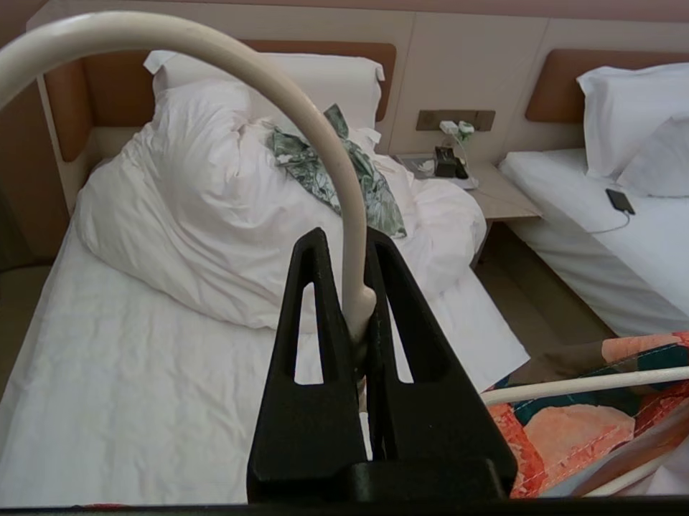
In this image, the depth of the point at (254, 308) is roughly 110.2 centimeters.
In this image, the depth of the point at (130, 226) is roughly 113.9 centimeters.
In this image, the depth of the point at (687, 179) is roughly 189.3 centimeters.
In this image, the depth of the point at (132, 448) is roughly 83.6 centimeters.
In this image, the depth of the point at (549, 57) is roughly 196.5 centimeters.
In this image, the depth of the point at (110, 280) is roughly 118.4 centimeters.
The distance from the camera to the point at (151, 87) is 156.8 centimeters.
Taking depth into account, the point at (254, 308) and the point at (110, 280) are 42.2 centimeters apart.
